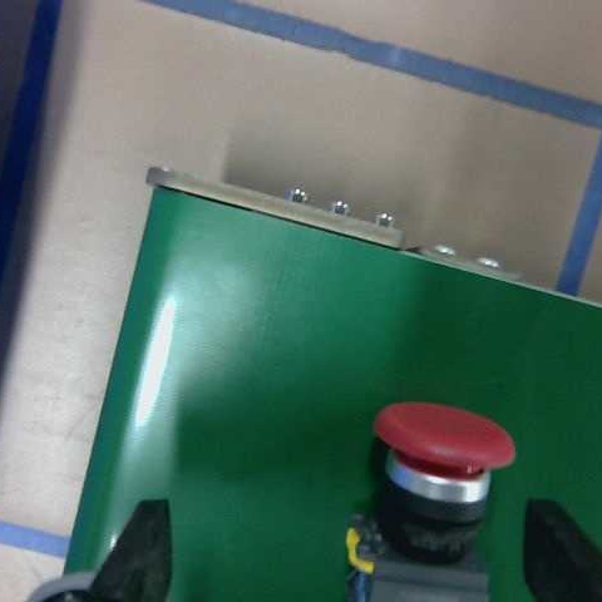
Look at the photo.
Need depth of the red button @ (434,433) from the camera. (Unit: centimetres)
Measured from the camera, the red button @ (434,433) is 16.8 centimetres away.

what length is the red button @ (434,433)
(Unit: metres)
The span of the red button @ (434,433) along its longest direction is 0.042 metres.

